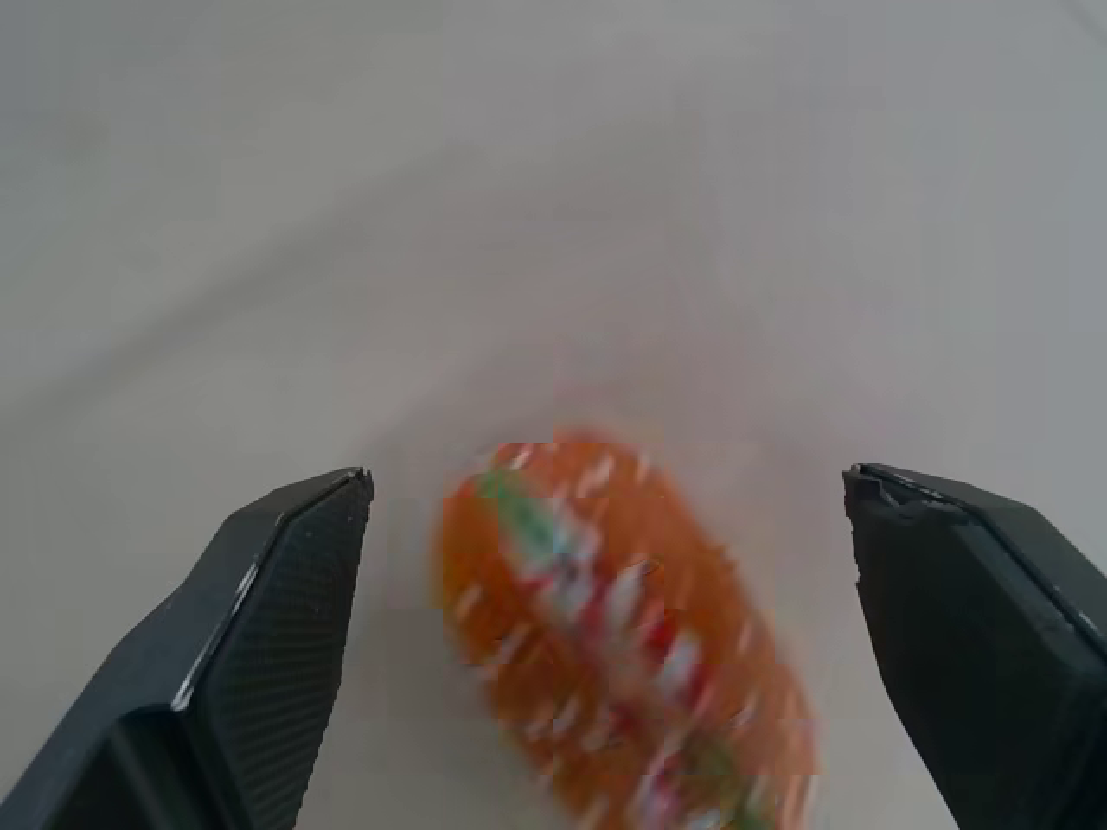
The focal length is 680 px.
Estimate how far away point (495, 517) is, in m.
0.105
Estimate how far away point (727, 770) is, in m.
0.096
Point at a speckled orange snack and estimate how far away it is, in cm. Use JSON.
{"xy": [613, 630], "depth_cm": 9.8}
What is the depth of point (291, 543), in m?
0.072
